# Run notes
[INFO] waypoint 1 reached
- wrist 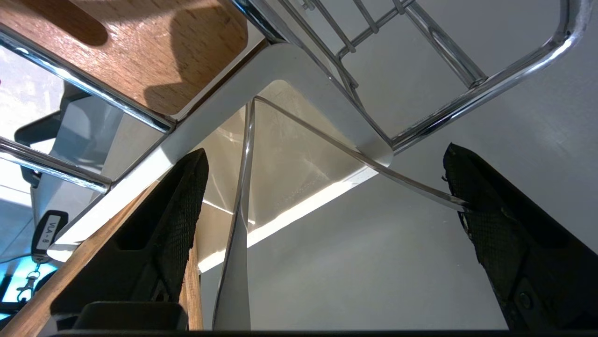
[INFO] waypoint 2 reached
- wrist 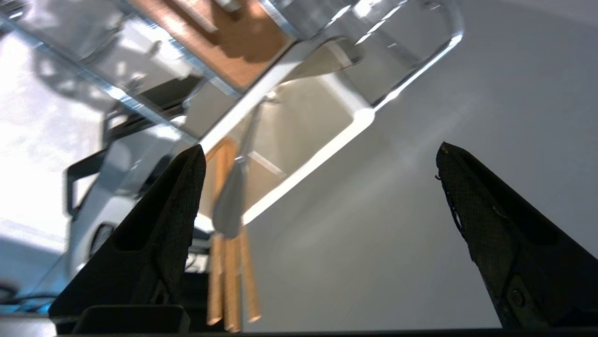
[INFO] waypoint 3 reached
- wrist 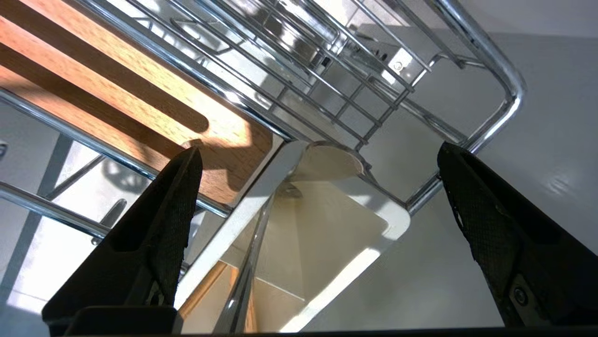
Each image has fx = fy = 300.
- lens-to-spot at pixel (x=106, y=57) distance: 13 centimetres
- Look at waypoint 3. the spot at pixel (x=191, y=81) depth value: 13 centimetres
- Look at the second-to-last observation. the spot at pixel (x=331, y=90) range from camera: 21 centimetres
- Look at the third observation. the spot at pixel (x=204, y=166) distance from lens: 15 centimetres
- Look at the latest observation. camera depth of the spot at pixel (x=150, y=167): 14 centimetres
